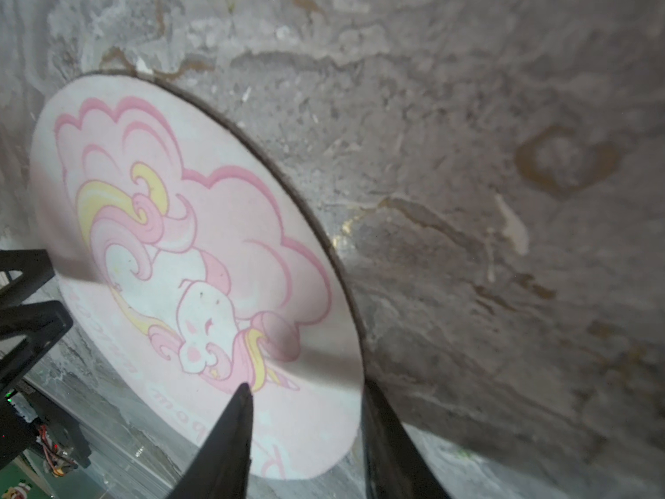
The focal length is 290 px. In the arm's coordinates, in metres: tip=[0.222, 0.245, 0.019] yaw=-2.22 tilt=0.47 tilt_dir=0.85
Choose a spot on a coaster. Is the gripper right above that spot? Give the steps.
Coaster: pixel (201, 287)
Where the gripper would land: (323, 381)
Error right in the image ≈ -0.051 m
Error up in the image ≈ 0.021 m
Image right, in the arm's axes = (cos(yaw), sin(yaw)) = (cos(-2.22), sin(-2.22)) = (-0.605, -0.797)
Image up, in the arm's axes = (-sin(yaw), cos(yaw)) = (0.797, -0.605)
Move = error right * image right + error up * image up = -0.051 * (-0.605, -0.797) + 0.021 * (0.797, -0.605) = (0.048, 0.028) m
Target = tip + move = (0.222, 0.245) + (0.048, 0.028) = (0.270, 0.273) m
Distance to move = sqrt(0.048^2 + 0.028^2) = 0.056 m
Lined up (within 0.02 m)? 0.056 >= 0.02, so no
